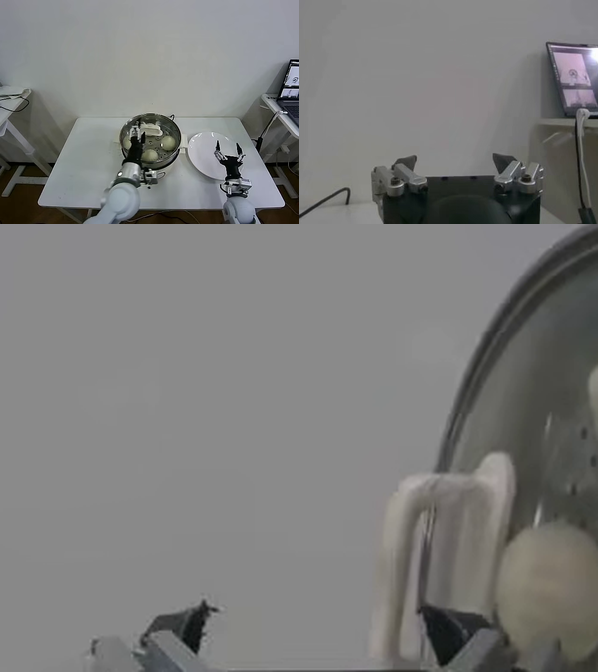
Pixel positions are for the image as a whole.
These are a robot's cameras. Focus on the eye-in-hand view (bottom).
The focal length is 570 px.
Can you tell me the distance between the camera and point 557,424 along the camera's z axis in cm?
32.2

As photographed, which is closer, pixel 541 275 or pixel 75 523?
pixel 541 275

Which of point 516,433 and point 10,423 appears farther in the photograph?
point 10,423

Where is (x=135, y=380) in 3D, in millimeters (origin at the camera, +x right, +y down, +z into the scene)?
(-158, -65, 547)

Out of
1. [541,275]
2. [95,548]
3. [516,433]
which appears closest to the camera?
[541,275]

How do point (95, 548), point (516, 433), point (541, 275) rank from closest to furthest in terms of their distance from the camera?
point (541, 275) → point (516, 433) → point (95, 548)

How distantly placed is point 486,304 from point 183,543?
38.7 cm

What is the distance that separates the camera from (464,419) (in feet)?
1.21

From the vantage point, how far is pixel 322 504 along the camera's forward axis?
554 mm

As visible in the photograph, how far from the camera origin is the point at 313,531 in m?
0.55

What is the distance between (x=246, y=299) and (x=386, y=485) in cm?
22.9

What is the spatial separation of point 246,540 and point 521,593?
0.936 feet

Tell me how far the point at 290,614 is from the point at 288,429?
0.18 m

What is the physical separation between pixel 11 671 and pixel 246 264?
0.45m

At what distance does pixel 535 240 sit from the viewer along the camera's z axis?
601mm

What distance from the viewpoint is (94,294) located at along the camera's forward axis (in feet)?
1.81

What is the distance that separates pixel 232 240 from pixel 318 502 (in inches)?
10.68

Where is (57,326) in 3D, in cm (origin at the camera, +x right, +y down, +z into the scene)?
(-23.2, -11.6, 54.5)

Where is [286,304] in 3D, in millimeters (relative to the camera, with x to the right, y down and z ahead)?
(-12, -141, 570)

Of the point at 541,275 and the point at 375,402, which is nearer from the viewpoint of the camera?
the point at 541,275

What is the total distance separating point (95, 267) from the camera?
0.55m

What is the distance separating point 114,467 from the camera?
535mm

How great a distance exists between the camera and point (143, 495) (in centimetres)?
53.5
